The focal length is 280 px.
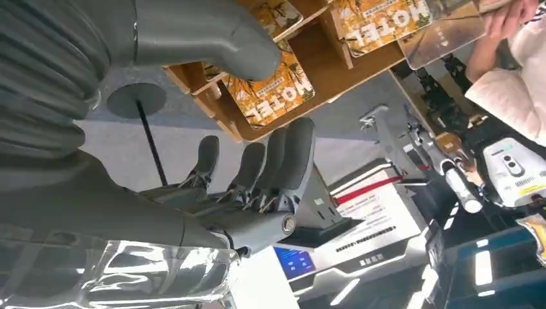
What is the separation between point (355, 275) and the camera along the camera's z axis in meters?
6.69

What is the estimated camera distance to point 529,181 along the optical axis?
1477 mm

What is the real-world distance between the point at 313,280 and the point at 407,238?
2.59 m

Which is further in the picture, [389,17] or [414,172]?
[414,172]

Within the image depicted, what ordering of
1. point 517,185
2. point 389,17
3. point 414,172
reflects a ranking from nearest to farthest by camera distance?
point 389,17
point 517,185
point 414,172

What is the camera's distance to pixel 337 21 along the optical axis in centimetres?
18.0

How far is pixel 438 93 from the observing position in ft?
5.88

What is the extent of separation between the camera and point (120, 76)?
1370 mm

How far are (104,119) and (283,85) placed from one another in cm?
174.1

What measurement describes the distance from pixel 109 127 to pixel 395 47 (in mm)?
1867

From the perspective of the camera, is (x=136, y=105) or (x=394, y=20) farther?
(x=136, y=105)

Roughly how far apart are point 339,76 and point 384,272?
7194mm

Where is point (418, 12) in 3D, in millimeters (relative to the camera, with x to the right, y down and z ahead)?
(97, -97, 186)

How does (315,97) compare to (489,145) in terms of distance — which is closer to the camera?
(315,97)

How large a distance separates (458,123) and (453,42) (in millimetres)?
1799

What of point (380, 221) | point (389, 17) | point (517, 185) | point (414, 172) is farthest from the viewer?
point (380, 221)

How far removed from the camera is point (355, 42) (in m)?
0.18

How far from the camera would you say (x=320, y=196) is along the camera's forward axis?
1.33 metres

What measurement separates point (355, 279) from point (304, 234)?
6319 mm

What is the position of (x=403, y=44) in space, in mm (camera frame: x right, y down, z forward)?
(95, -82, 203)

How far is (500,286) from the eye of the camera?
3212 mm

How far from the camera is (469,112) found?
5.687 ft

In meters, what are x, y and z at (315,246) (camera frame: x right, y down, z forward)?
(0.171, 0.369, 1.143)
